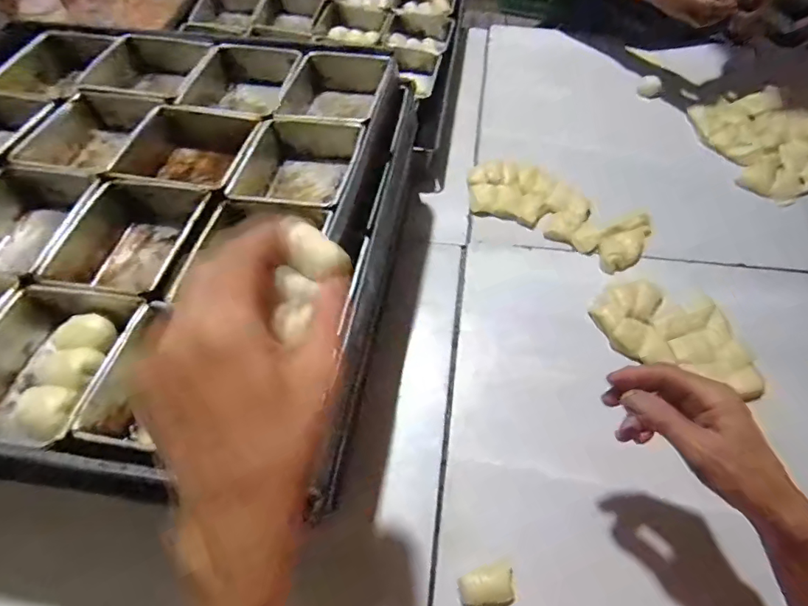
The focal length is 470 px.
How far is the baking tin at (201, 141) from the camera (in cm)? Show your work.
Opposite edges: (108, 172), (259, 122)
Actual size: about 15.4 cm
Size in pixels = sqrt((259 - 108)^2 + (172 - 122)^2) = 159 px
Depth = focal length * actual size / size in pixels = 470 * 15.4 / 159 = 45.5 cm
